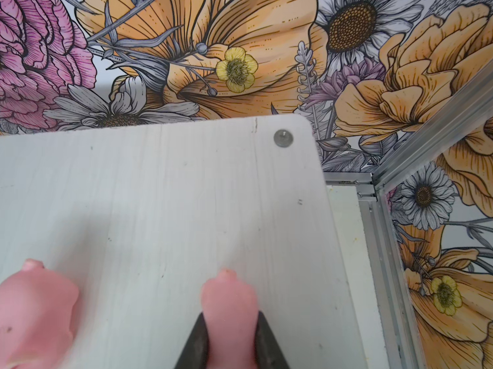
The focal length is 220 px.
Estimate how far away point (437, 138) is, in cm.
38.1
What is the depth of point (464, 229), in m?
0.353
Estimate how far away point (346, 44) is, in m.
0.278
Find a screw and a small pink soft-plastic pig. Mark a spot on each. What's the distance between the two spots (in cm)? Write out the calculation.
Screw: at (283, 139), depth ≈ 14.3 cm
Small pink soft-plastic pig: at (228, 297), depth ≈ 8.4 cm
Difference in the image plane ≈ 7.9 cm
Depth difference = 14.3 − 8.4 = 5.9 cm
Straight-line distance = √(difference in the image plane² + depth difference²) = √(7.9² + 5.9²) = 9.9 cm
